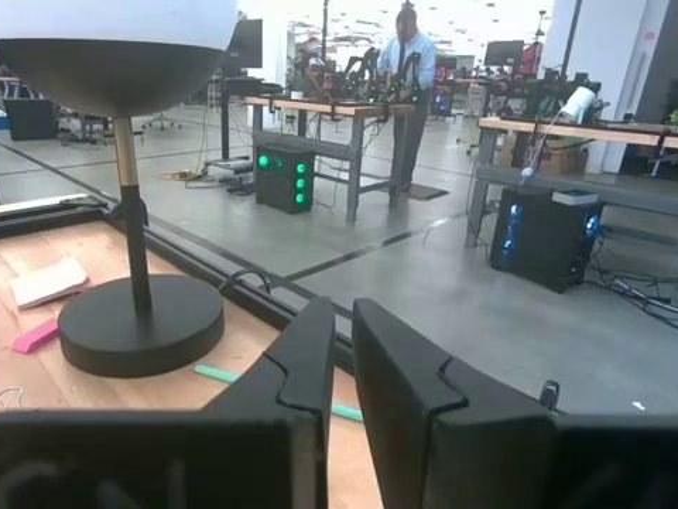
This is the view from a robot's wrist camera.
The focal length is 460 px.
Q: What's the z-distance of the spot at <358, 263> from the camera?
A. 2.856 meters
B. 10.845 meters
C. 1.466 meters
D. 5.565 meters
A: A.
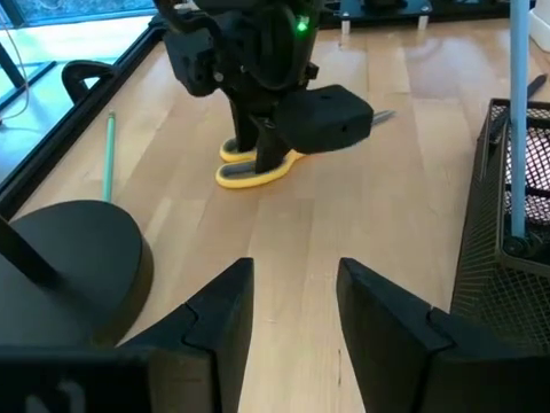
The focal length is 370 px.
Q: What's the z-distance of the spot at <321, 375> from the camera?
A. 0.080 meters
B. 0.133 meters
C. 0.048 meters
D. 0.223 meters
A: D.
